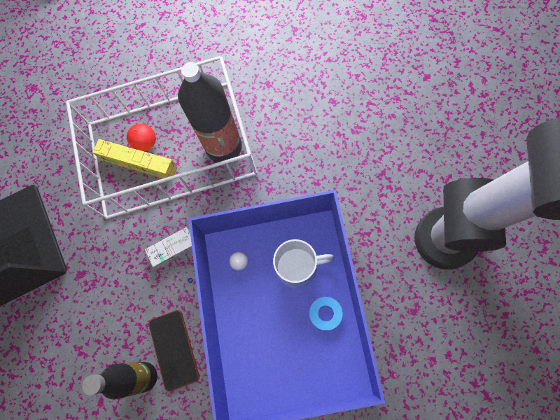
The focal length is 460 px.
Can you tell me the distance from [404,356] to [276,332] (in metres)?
0.262

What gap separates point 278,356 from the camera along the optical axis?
3.070ft

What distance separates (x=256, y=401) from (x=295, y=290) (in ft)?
0.763

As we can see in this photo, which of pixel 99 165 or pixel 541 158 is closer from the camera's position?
pixel 541 158

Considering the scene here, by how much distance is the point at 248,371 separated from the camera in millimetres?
932

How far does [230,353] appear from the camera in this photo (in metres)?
0.944

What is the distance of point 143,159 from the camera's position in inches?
40.91

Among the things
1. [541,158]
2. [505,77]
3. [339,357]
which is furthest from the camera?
[505,77]

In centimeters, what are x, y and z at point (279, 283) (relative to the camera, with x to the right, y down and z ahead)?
(-0.1, 15.7, 98.0)

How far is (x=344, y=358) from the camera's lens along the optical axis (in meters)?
0.926

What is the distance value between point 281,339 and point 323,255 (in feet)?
0.646

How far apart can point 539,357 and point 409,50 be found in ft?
2.454

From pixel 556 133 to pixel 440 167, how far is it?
46.3cm

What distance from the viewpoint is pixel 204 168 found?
3.120ft

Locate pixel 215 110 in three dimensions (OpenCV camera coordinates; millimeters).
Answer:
(-122, -187, 861)

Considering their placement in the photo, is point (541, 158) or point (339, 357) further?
point (339, 357)

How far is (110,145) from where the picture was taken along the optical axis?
105.5cm

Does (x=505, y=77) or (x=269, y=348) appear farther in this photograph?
(x=505, y=77)

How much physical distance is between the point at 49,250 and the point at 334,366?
678 mm

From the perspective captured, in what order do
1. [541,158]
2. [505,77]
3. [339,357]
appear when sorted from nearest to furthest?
1. [541,158]
2. [339,357]
3. [505,77]

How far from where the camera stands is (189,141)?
109.8cm

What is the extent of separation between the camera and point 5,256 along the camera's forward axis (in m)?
1.031

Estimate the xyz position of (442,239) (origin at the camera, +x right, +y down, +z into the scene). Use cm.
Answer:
(31.7, 5.7, 89.4)
